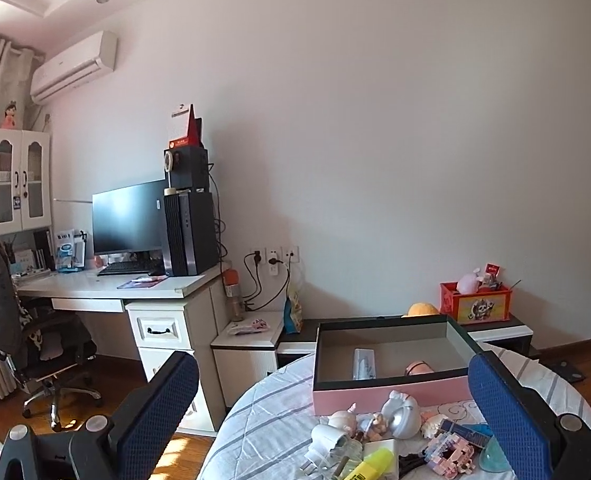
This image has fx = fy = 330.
What is the Euclidean distance between the teal dish seen at (494, 456) and the white shell seen at (404, 414) in centimeters? Answer in JSON.

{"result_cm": 13.2}

What is the Euclidean distance between the white plug seen at (325, 443) and the pink box seen at (391, 366) in centimeters? Answer in JSON.

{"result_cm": 26.5}

What is the Euclidean distance between the counter seen at (78, 285) and the spot at (168, 255) in centimeters? Answer in JSON.

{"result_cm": 59.7}

What is the Euclidean distance between the spot at (316, 260) and the spot at (270, 283) in centimeters? Answer in JSON.

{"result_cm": 27.0}

